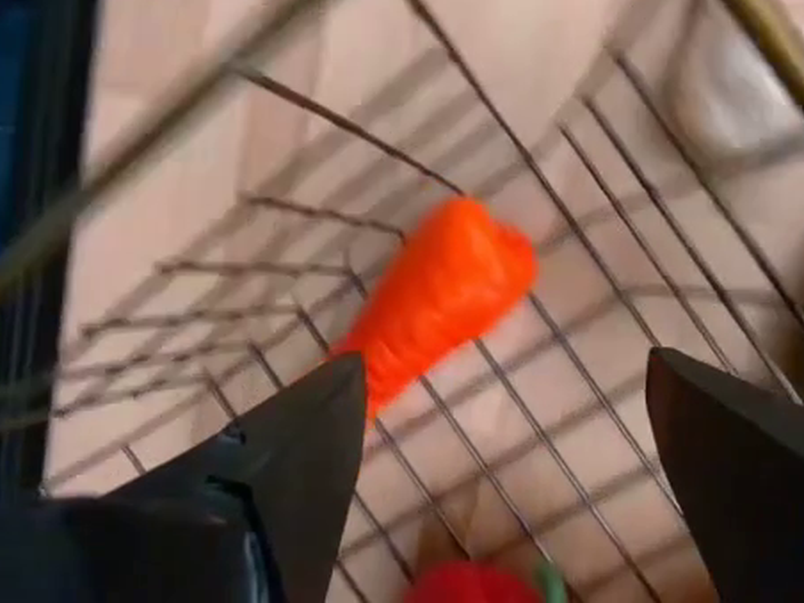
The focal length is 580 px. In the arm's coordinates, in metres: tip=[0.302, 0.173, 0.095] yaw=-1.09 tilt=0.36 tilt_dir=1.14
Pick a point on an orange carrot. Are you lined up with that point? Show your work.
Orange carrot: at (438, 301)
Where the gripper would land: (541, 316)
Error right in the picture ≈ -0.027 m
Error up in the picture ≈ 0.009 m
Picture right, in the arm's axes = (cos(yaw), sin(yaw)) = (cos(-1.09), sin(-1.09)) = (0.462, -0.887)
Picture up, in the arm's axes = (-sin(yaw), cos(yaw)) = (0.887, 0.462)
Move = error right · picture right + error up · picture up = -0.027 · (0.462, -0.887) + 0.009 · (0.887, 0.462) = (-0.004, 0.028) m
Target = tip + move = (0.302, 0.173) + (-0.004, 0.028) = (0.298, 0.201) m
Distance to move = √((-0.004)² + 0.028²) = 0.028 m
Lined up (within 0.02 m)? 0.028 ≥ 0.02, so no
